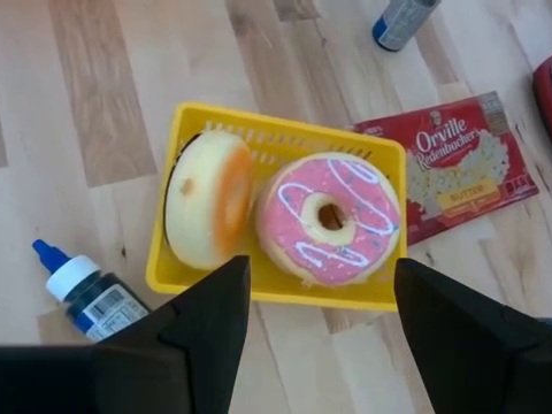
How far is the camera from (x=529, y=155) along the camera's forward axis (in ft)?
1.167

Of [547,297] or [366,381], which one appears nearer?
[366,381]

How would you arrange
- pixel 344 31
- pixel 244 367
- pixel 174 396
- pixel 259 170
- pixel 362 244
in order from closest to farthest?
pixel 174 396, pixel 362 244, pixel 244 367, pixel 259 170, pixel 344 31

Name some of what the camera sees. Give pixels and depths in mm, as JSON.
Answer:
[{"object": "blue-capped bottle", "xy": [93, 296], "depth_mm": 214}, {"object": "pink-iced donut", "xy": [330, 219], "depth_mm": 229}]

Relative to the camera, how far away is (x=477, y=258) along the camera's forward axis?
0.314 meters

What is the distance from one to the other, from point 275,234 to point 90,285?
0.362 ft

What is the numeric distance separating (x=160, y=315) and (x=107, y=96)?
25.5 centimetres

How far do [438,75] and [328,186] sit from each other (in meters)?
0.216

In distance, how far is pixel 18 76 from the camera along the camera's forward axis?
0.882 ft

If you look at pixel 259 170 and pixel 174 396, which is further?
pixel 259 170

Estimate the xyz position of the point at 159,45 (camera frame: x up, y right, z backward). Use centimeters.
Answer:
(12.8, -9.3, -29.8)

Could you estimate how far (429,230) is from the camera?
295 mm

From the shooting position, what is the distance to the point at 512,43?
15.32 inches

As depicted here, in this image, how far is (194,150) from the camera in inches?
7.92

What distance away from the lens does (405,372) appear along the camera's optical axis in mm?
275

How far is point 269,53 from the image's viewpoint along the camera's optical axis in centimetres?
31.9

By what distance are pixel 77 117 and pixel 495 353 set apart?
11.38 inches

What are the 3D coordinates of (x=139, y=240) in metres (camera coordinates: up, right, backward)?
(-0.023, -0.093, -0.259)
